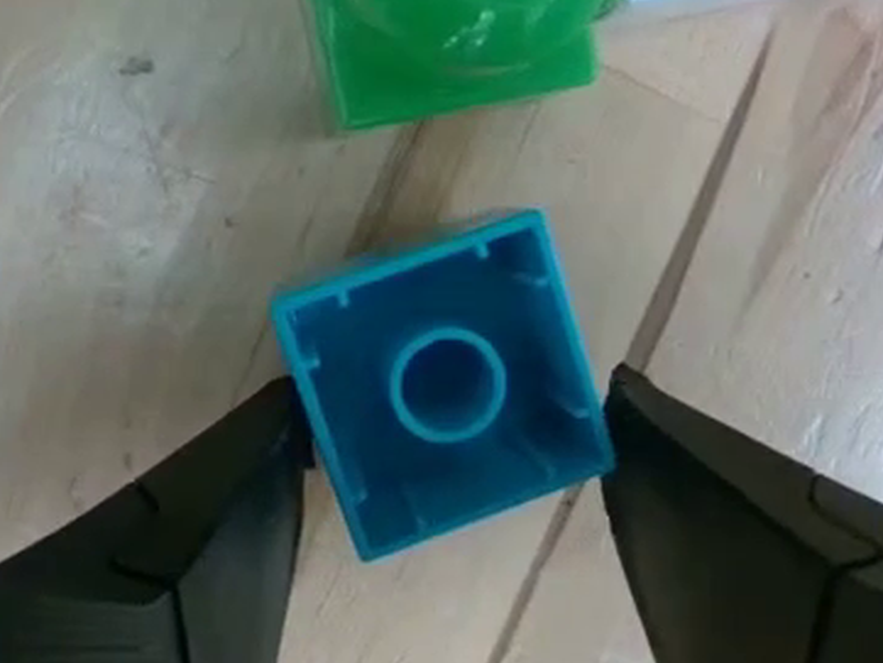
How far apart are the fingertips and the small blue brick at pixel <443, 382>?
approximately 12 millimeters
